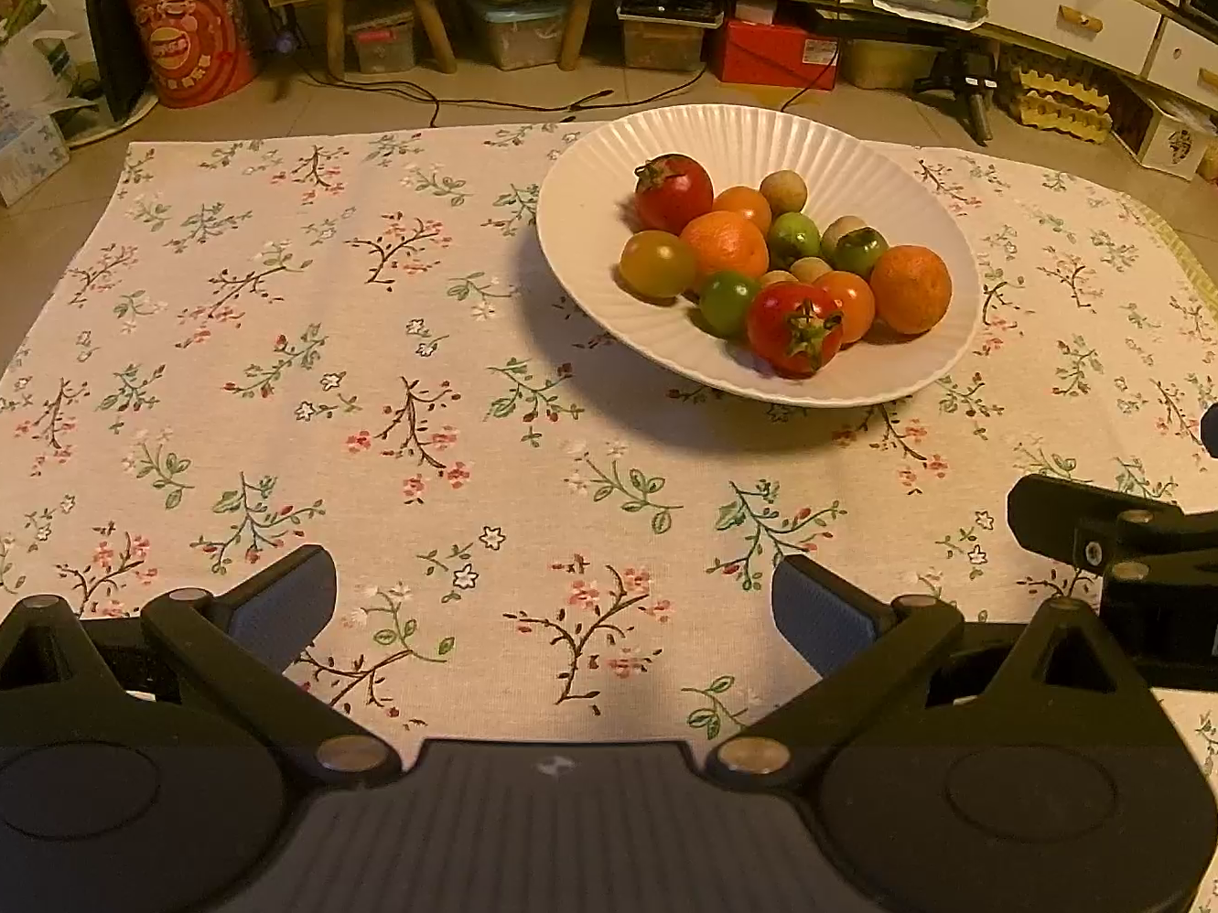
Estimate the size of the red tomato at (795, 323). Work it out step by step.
Actual size ≈ 3.4 cm
Edge pixels: (795, 283), (795, 375)
Size in the image = 375 − 283 = 92 px
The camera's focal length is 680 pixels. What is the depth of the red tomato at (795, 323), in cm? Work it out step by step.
Distance = focal length × actual size / size in the image = 680 × 3.4 / 92 = 25.1 cm
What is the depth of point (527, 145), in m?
0.394
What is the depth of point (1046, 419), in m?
0.264
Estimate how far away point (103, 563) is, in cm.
23.5
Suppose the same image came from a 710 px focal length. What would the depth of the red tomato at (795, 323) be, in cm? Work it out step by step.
Distance = focal length × actual size / size in the image = 710 × 3.4 / 92 = 26.2 cm
